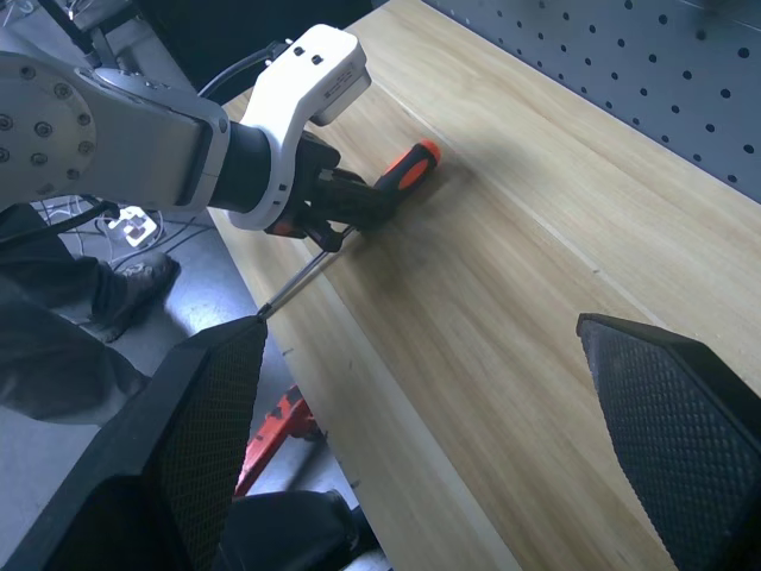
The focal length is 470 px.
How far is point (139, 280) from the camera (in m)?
1.270
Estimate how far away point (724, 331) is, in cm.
26.0
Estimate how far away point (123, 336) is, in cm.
127.6
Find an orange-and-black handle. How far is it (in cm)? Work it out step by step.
Position in the image: (406, 175)
Opposite edges: (398, 159), (421, 181)
Apparent span = √((421 - 398)² + (181 - 159)²) = 32 px
Actual span ≈ 2.5 cm
Depth = focal length · actual span / apparent span = 470 · 2.5 / 32 = 36.7 cm
